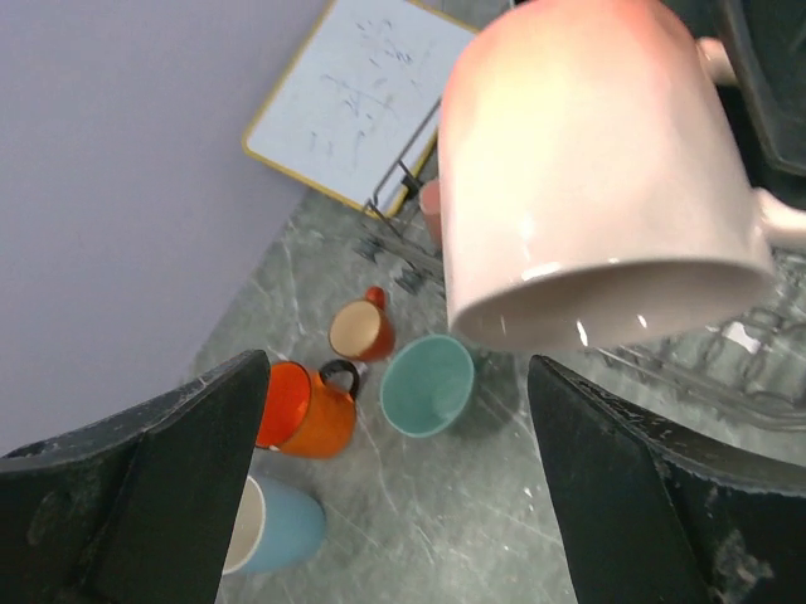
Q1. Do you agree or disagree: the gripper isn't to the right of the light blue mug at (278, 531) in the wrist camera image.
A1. disagree

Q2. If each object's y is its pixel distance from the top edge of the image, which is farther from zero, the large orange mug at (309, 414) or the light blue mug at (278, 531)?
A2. the light blue mug

